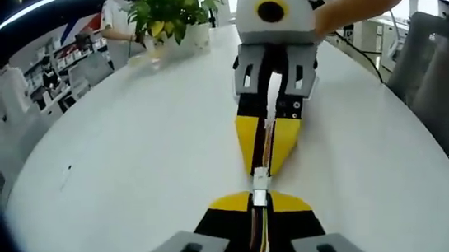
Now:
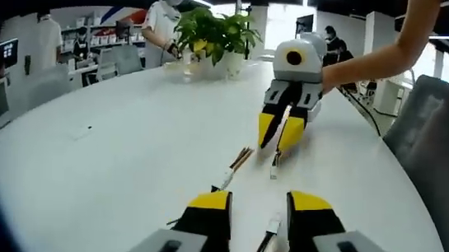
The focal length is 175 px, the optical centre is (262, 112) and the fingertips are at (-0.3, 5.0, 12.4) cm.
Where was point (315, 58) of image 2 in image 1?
[305, 6]
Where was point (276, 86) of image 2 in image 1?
[247, 55]
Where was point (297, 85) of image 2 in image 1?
[279, 50]
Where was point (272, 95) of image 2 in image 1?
[245, 74]
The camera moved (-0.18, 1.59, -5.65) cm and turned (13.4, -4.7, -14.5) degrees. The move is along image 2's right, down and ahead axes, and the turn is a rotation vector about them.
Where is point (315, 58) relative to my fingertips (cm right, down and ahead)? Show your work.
Same point in image 1: (305, 6)
Lens distortion: too large to triangulate
Depth by eye: about 24.0 cm
Right of the camera: about 7.7 cm
Down from the camera: about -8.0 cm
From the fingertips = (right, down, depth) - fingertips = (7.7, -8.0, 24.0) - (-0.3, 5.0, 12.4) = (8.0, -13.0, 11.6) cm
Would closing now pinch that exact spot? no
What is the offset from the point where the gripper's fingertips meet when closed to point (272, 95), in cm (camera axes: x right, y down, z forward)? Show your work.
Same point in image 1: (245, 74)
Lens distortion: too large to triangulate
Depth by eye: about 26.1 cm
Right of the camera = (x - centre x) * depth / focal length = (272 - 262) * 26.1 / 175 = 1.5 cm
Down from the camera = (y - centre y) * depth / focal length = (95 - 112) * 26.1 / 175 = -2.5 cm
From the fingertips = (right, down, depth) - fingertips = (1.5, -2.5, 26.1) - (-0.3, 5.0, 12.4) = (1.8, -7.5, 13.7) cm
Would closing now pinch that exact spot? no
